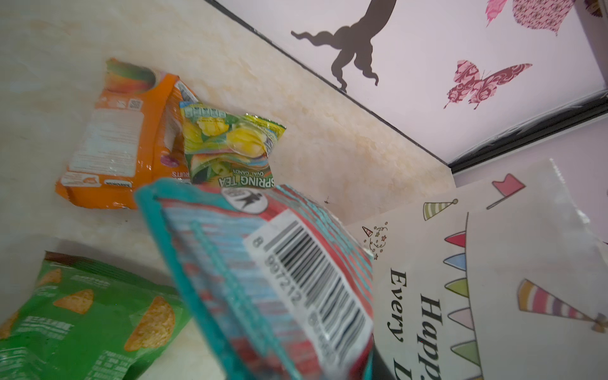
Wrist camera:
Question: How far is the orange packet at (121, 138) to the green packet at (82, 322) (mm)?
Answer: 148 mm.

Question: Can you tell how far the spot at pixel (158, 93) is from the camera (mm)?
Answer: 230 mm.

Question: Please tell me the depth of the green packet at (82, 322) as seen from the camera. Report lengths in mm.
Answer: 137 mm.

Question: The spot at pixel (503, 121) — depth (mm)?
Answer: 670 mm.

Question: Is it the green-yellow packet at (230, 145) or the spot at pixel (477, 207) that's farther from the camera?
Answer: The green-yellow packet at (230, 145).

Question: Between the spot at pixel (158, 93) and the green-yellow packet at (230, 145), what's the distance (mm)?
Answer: 92 mm.

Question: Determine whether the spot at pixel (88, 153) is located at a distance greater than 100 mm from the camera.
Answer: Yep.

